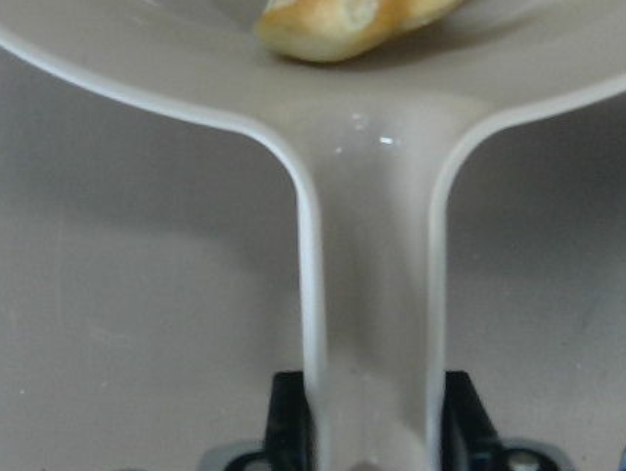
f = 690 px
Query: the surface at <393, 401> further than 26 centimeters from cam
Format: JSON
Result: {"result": false}
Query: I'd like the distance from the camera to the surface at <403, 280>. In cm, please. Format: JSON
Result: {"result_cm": 16}
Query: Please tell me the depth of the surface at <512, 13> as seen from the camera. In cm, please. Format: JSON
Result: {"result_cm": 19}
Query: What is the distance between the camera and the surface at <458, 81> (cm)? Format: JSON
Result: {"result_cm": 17}
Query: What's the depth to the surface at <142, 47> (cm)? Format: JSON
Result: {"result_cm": 17}
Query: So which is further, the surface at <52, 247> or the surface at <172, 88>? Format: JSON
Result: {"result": "surface at <52, 247>"}
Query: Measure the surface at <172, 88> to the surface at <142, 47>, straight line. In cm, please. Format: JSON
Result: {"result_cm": 3}
